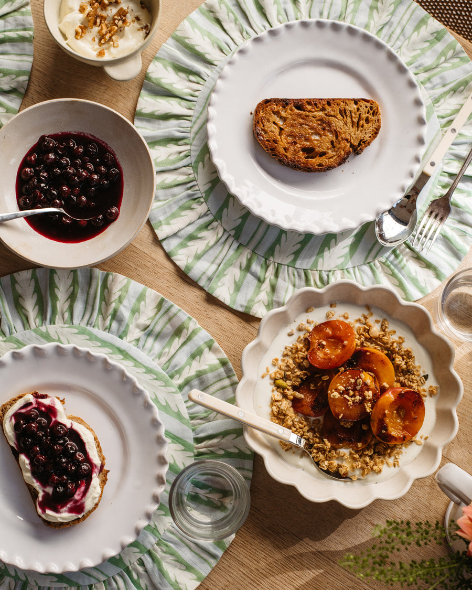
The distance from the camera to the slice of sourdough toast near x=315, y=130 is 30.2 inches.
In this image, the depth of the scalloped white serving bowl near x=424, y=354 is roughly 29.9 inches.
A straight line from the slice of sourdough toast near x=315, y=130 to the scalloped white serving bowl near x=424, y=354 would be 9.9 inches long.
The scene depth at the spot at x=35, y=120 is 28.8 inches.
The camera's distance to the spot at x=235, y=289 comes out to 30.4 inches.
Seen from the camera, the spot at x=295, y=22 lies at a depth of 30.0 inches.
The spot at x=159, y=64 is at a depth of 30.5 inches.
